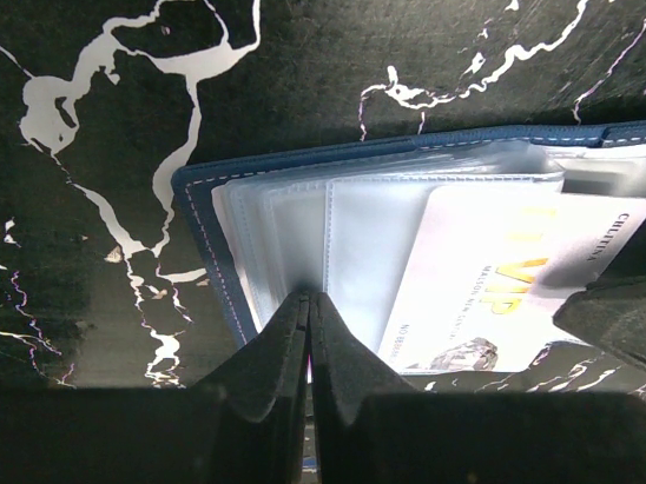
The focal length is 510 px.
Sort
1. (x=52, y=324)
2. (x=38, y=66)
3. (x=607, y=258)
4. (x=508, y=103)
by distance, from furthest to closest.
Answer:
(x=52, y=324)
(x=607, y=258)
(x=508, y=103)
(x=38, y=66)

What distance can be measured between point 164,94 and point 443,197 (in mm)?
66

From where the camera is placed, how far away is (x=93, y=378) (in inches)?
8.11

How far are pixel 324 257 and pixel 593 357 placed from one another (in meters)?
0.183

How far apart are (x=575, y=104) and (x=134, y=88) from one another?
9.7 cm

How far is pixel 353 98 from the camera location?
10.9 centimetres

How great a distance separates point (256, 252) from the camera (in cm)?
13.5

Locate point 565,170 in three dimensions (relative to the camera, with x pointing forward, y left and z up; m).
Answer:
(0.123, -0.058, 0.017)

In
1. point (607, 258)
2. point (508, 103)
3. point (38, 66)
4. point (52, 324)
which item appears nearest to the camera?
point (38, 66)

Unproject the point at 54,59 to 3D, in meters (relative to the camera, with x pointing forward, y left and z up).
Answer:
(0.093, 0.050, 0.034)

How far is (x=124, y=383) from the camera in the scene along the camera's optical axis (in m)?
0.212

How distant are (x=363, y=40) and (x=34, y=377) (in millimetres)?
183

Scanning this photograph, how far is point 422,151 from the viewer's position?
0.386ft

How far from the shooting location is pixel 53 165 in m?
0.114

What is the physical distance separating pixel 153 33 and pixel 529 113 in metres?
0.084

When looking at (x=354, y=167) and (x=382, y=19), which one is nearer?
(x=382, y=19)

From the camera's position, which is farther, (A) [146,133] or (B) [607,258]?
(B) [607,258]

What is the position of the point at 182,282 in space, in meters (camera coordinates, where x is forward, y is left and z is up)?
(0.157, 0.044, -0.012)

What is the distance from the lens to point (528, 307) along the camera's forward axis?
16.0 centimetres

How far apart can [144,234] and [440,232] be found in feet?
0.257

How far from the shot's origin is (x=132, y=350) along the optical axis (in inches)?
7.46

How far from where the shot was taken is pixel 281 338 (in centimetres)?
10.3

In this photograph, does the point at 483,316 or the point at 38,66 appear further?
the point at 483,316
